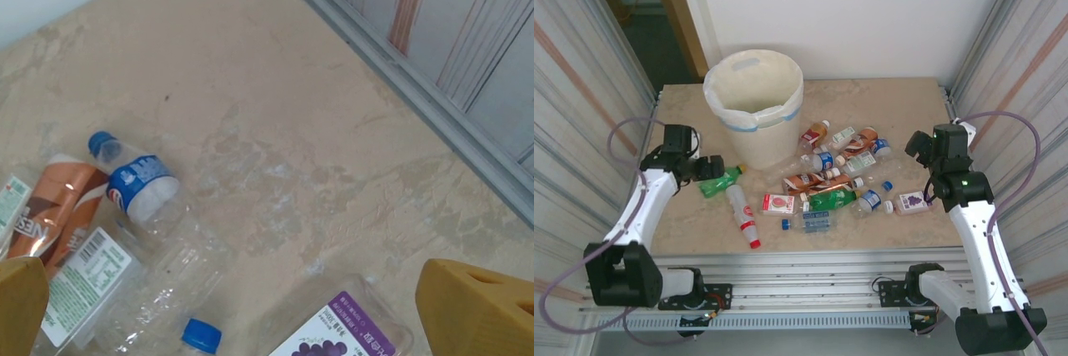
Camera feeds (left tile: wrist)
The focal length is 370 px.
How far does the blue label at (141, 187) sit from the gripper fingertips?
27.7cm
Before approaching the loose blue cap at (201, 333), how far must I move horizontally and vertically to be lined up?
Left by 2.4cm / down by 19.8cm
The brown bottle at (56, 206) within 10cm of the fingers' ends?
No
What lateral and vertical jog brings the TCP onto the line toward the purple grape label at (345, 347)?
Right by 8.3cm / down by 18.3cm
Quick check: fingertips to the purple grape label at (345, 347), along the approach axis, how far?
10.6cm
